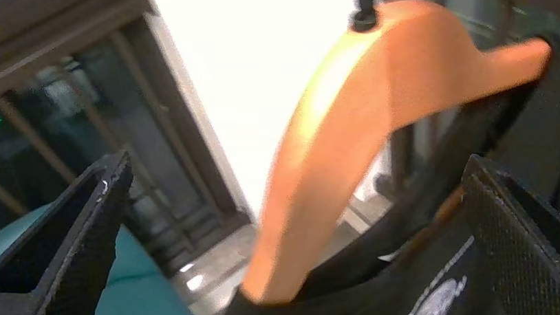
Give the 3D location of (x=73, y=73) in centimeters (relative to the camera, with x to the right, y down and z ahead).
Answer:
(-46.5, -18.8, 99.7)

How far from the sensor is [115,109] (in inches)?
43.53

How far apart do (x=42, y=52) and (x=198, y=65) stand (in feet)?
1.066

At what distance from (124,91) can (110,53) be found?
0.345 ft

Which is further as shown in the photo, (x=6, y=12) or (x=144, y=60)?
(x=144, y=60)

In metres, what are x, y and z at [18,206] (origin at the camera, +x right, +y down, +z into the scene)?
(-0.660, 0.123, 1.096)

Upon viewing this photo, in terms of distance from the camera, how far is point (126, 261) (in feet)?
3.443

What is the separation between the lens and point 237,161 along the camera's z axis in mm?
1278

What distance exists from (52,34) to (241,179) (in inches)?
25.37

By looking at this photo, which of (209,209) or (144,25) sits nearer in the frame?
(144,25)

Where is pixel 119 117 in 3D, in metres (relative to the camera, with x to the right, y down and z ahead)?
(-0.408, -0.103, 1.126)

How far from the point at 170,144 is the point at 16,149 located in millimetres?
386

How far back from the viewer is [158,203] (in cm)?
136.1

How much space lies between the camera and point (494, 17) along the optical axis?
2.369ft

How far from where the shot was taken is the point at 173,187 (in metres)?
1.359

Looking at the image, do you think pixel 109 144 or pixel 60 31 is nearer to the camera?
pixel 60 31

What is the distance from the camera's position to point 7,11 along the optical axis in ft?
2.662

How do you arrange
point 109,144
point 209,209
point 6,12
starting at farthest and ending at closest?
point 209,209 → point 109,144 → point 6,12

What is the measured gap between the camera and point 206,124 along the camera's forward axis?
47.05 inches

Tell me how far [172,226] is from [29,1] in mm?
815

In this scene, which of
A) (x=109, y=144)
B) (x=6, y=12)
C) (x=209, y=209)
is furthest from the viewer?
(x=209, y=209)

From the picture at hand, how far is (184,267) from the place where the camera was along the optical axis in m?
1.580

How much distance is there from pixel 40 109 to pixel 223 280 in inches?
32.27
